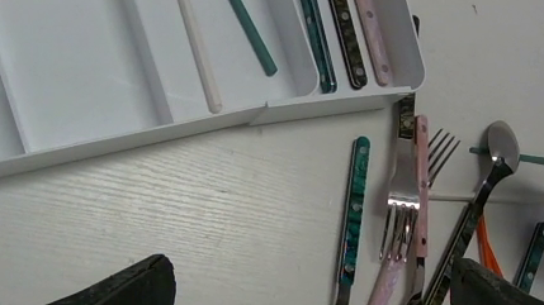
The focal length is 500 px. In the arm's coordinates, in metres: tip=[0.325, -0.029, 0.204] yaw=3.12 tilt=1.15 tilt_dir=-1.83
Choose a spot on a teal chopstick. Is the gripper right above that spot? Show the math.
Teal chopstick: at (237, 4)
Going straight down, the gripper lands at: (178, 291)
Gap right in the image ≈ 0.025 m
Gap up in the image ≈ 0.202 m
Image right, in the arm's axes = (cos(yaw), sin(yaw)) = (cos(3.12), sin(3.12)) = (-1.000, 0.022)
Image up, in the arm's axes = (-sin(yaw), cos(yaw)) = (-0.022, -1.000)
Move = gap right · image right + gap up · image up = 0.025 · (-1.000, 0.022) + 0.202 · (-0.022, -1.000) = (-0.029, -0.201) m
Target = tip + move = (0.325, -0.029) + (-0.029, -0.201) = (0.296, -0.230) m
Distance to move = √((-0.029)² + (-0.201)²) = 0.203 m
Lined up (within 0.02 m)? 0.203 ≥ 0.02, so no
